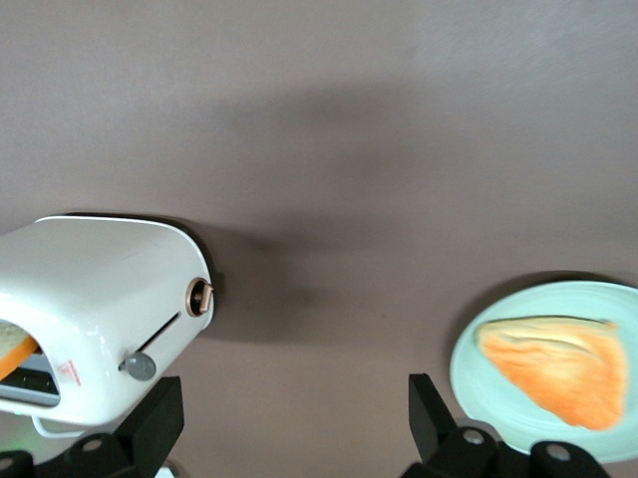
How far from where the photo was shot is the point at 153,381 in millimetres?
331

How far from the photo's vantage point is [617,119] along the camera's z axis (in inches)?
10.84

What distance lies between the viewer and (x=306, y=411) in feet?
1.51

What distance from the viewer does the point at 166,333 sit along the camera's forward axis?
33.6 centimetres

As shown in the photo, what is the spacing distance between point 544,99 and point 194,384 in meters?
0.49

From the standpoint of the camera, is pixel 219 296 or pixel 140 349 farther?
pixel 219 296

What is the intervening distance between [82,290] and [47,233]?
0.14m

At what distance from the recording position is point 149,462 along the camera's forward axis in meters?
0.11

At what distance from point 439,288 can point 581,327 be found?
12.0 cm

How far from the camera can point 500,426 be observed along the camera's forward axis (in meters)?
0.39

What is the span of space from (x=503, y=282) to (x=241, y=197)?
25.4 centimetres

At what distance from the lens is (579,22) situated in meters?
0.26

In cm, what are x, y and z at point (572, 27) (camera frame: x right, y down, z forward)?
(17.2, -14.7, 26.2)

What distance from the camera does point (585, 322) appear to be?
0.33 meters

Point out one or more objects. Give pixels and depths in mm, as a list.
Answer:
- copper dial [199, 296]: 376 mm

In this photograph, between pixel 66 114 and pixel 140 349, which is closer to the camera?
pixel 140 349

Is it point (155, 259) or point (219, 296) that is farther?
point (219, 296)

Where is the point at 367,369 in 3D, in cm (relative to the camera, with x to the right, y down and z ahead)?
(4.8, 14.1, 41.5)
